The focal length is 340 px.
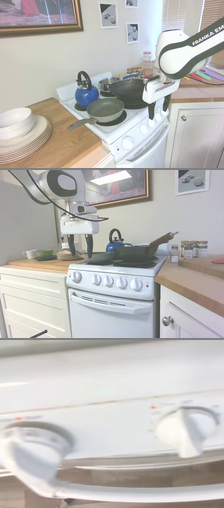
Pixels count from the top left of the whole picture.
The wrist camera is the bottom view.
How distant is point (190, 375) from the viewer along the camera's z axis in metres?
0.234

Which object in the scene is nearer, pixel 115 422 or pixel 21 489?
pixel 115 422

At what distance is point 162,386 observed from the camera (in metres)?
0.243

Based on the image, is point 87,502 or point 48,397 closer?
point 48,397

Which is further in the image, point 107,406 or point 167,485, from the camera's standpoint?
point 167,485

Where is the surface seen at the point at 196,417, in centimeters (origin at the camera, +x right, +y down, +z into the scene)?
(6.7, -0.5, 26.4)

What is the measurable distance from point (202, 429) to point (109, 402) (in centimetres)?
8.2

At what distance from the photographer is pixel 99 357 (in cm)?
23.6

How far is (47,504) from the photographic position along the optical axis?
1.180 meters

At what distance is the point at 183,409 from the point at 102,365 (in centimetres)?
7.4

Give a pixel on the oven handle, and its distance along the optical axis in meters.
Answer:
[174,489], 0.365 meters

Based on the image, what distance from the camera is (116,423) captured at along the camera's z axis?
0.921 ft

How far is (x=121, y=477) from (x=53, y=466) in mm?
890

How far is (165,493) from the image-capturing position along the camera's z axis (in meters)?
0.362

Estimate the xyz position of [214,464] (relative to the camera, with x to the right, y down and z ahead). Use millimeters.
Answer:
(353, 138, 1142)

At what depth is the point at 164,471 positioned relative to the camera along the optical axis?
1155 millimetres

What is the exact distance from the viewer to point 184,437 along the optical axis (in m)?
0.258

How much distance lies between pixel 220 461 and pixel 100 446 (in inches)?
36.24
